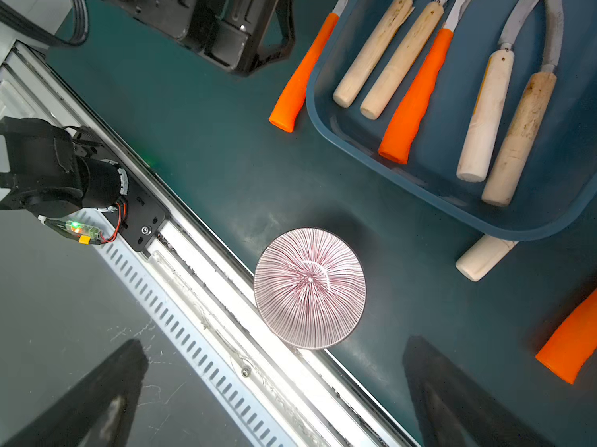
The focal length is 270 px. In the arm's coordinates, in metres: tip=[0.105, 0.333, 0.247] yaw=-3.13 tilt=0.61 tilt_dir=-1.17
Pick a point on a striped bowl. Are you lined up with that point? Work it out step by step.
Striped bowl: at (311, 289)
Going straight down, the gripper lands at: (316, 271)
Offset right in the picture: about -0.005 m
Offset up in the picture: about -0.018 m
Picture right, in the arm's axes = (cos(yaw), sin(yaw)) = (cos(-3.13), sin(-3.13)) = (-1.000, -0.012)
Picture up, in the arm's axes = (-sin(yaw), cos(yaw)) = (0.012, -1.000)
Move = offset right * picture right + offset up * picture up = -0.005 * (-1.000, -0.012) + (-0.018) * (0.012, -1.000) = (0.005, 0.018) m
Target = tip + move = (0.105, 0.333) + (0.005, 0.018) = (0.110, 0.351) m
Distance to move = sqrt(0.005^2 + 0.018^2) = 0.019 m
Lined up (within 0.02 m)? 0.019 < 0.02, so yes
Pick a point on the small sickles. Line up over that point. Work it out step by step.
Small sickles: at (414, 94)
Going straight down, the gripper lands at: (316, 271)
Offset right in the picture: about 0.106 m
Offset up in the picture: about 0.181 m
Picture right, in the arm's axes = (cos(yaw), sin(yaw)) = (cos(-3.13), sin(-3.13)) = (-1.000, -0.012)
Picture up, in the arm's axes = (-sin(yaw), cos(yaw)) = (0.012, -1.000)
Move = offset right * picture right + offset up * picture up = 0.106 * (-1.000, -0.012) + 0.181 * (0.012, -1.000) = (-0.104, -0.182) m
Target = tip + move = (0.105, 0.333) + (-0.104, -0.182) = (0.001, 0.151) m
Distance to move = sqrt((-0.104)^2 + (-0.182)^2) = 0.210 m
Lined up to begin with (within 0.02 m)? 0.210 >= 0.02, so no
